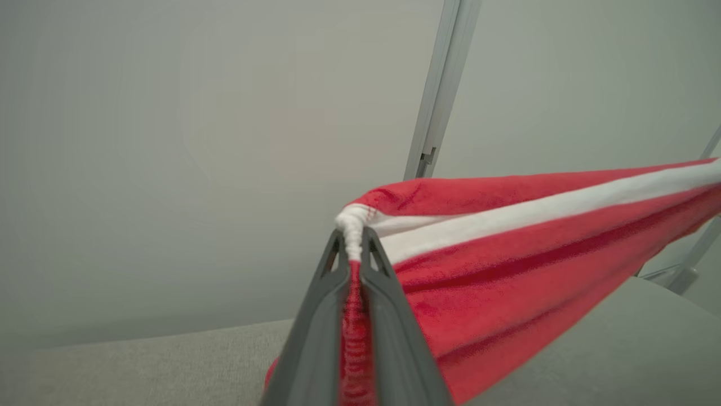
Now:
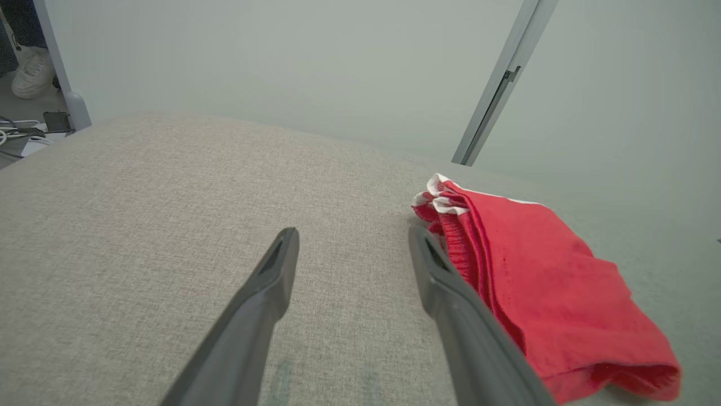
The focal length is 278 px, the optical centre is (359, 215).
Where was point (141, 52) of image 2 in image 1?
out of view
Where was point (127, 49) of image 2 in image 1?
out of view
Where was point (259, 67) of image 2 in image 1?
[57, 205]
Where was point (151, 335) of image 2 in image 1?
out of view
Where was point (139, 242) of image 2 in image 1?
out of view
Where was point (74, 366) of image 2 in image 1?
out of view
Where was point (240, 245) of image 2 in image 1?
out of view
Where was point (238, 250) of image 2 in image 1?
out of view
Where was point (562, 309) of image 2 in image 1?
out of view
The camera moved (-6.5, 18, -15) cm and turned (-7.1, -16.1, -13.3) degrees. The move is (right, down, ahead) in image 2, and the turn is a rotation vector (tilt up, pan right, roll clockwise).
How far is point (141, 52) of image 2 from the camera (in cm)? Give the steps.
Match in image 1: out of view, so can't triangulate
Depth by eye ≈ 58.8 cm
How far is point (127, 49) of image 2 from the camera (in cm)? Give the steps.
Match in image 1: out of view, so can't triangulate
Depth by eye ≈ 58.3 cm
